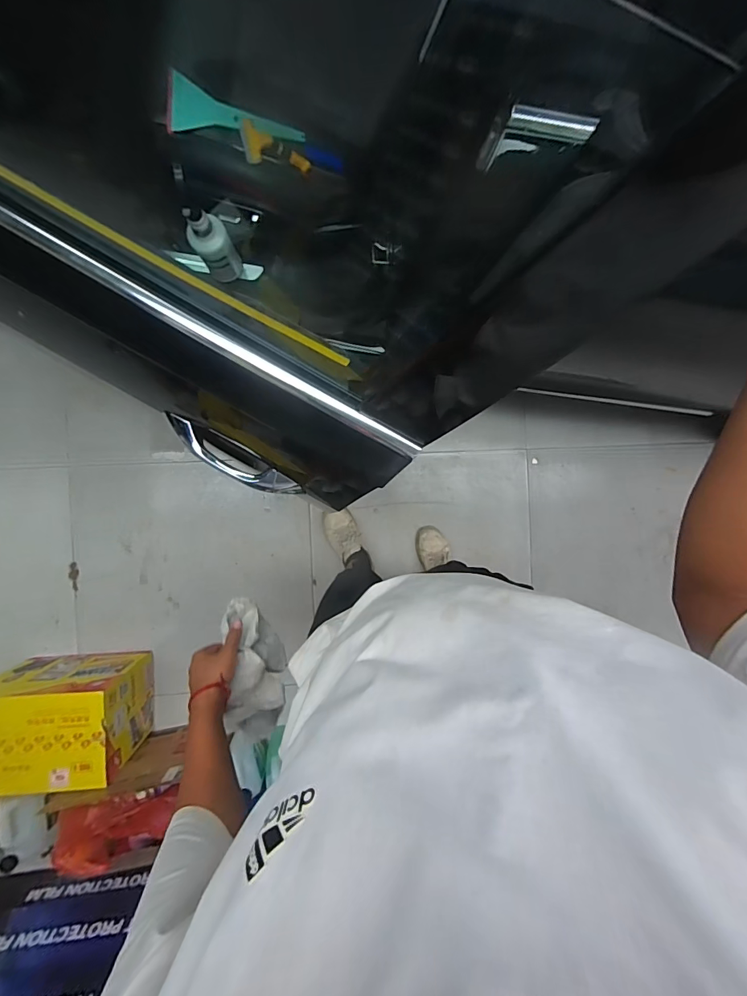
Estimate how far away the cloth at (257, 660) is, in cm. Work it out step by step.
Opposite edges: (248, 599), (253, 741)
Real size ≈ 24.9 cm
Size in pixels = √((253 − 248)² + (741 − 599)²) = 142 px
Focal length ≈ 420 px
Distance = focal length × real size / size in pixels = 420 × 24.9 / 142 = 73.6 cm
